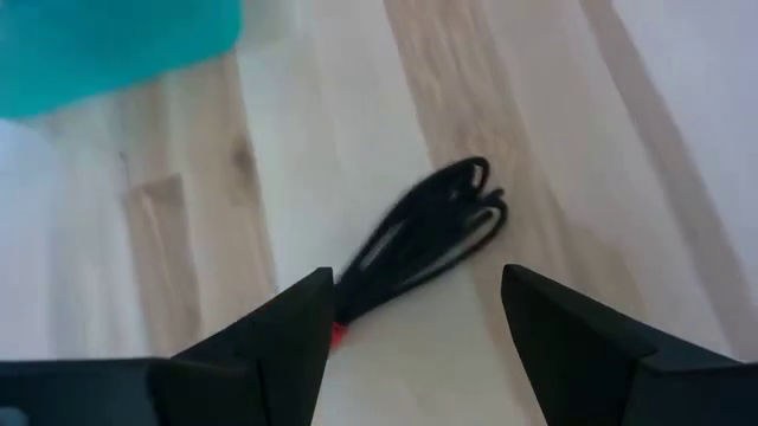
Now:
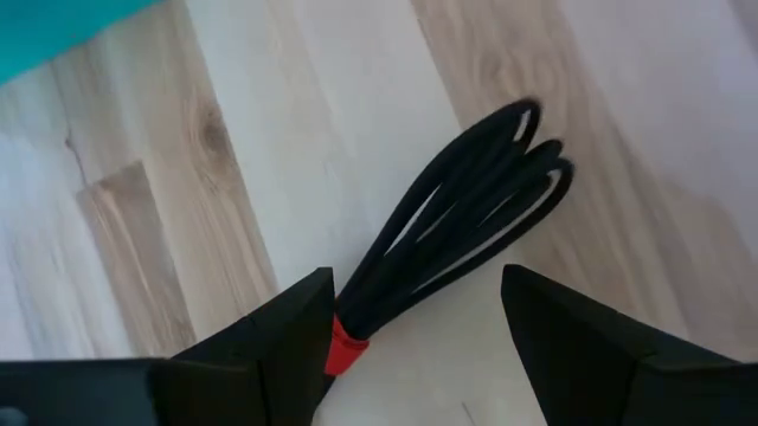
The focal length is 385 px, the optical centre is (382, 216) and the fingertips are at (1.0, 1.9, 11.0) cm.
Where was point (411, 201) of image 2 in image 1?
[387, 221]
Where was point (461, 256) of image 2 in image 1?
[422, 265]
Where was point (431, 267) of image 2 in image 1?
[400, 271]
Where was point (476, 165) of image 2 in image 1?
[440, 198]
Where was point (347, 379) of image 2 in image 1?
[333, 364]
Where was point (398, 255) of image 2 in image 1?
[378, 260]
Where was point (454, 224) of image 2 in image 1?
[422, 240]
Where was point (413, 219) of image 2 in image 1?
[391, 234]
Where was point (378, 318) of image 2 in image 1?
[358, 306]
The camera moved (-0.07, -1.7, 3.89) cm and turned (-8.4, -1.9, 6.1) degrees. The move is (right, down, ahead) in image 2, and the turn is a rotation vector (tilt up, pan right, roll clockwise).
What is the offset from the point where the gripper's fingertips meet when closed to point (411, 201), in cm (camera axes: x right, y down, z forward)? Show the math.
Match in image 1: (387, 221)
Lens distortion: small
With the camera's turn undone = (387, 221) rotated by (8.4, 1.9, -6.1) degrees = (397, 163)
Shift in y = 163 - 201 = -38 px
Pixels from centre = 163 - 216 = -53 px
Depth = (focal length * move down - pixels from centre * move ahead) / shift = (385 * (-1.7) - (-53) * 3.89) / (-38) = (-654.5 - (-206.17)) / (-38) = -448.33 / (-38) = 11.8 cm
Right of the camera = (x - centre x) * depth / focal length = (411 - 382) * 11.8 / 385 = 0.9 cm
Down from the camera = (y - centre y) * depth / focal length = (201 - 216) * 11.8 / 385 = -0.5 cm
From the fingertips = (right, down, depth) - fingertips = (0.9, -0.5, 11.8) - (1.0, 1.9, 11.0) = (-0.1, -2.4, 0.8) cm
Between the fingers? no
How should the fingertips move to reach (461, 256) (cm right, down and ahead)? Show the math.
Match in image 1: (422, 265)
Lens distortion: small
With the camera's turn undone = (422, 265) rotated by (8.4, 1.9, -6.1) degrees = (437, 203)
Shift in y = 203 - 256 = -53 px
Pixels from centre = 203 - 216 = -13 px
Depth = (focal length * move down - pixels from centre * move ahead) / shift = (385 * (-1.7) - (-13) * 3.89) / (-53) = (-654.5 - (-50.57)) / (-53) = -603.93 / (-53) = 11.4 cm
Right of the camera = (x - centre x) * depth / focal length = (461 - 382) * 11.4 / 385 = 2.3 cm
Down from the camera = (y - centre y) * depth / focal length = (256 - 216) * 11.4 / 385 = 1.2 cm
From the fingertips = (right, down, depth) - fingertips = (2.3, 1.2, 11.4) - (1.0, 1.9, 11.0) = (1.3, -0.7, 0.4) cm
Between the fingers? maybe
